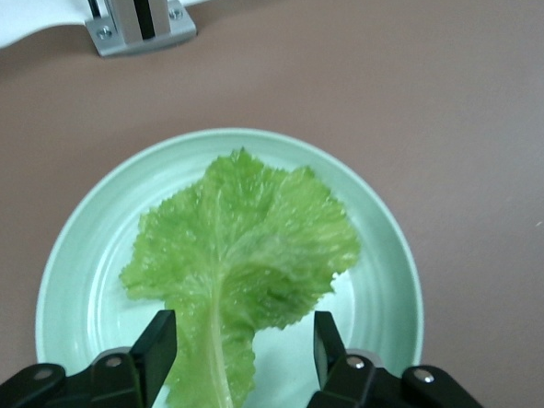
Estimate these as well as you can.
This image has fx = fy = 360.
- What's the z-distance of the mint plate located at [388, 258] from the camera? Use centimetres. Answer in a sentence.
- The mint plate located at [388, 258] sits 21 cm from the camera.
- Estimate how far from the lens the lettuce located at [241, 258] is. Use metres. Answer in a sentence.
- The distance between the lens and the lettuce located at [241, 258] is 0.19 m.
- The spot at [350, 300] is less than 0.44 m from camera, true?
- yes
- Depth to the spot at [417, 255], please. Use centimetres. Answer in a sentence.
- From where the picture was taken, the spot at [417, 255] is about 23 cm away.
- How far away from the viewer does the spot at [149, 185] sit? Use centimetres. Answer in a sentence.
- The spot at [149, 185] appears at a camera distance of 21 cm.
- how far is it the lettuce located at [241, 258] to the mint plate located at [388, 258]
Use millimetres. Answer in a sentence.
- The segment joining the lettuce located at [241, 258] and the mint plate located at [388, 258] has a length of 88 mm.
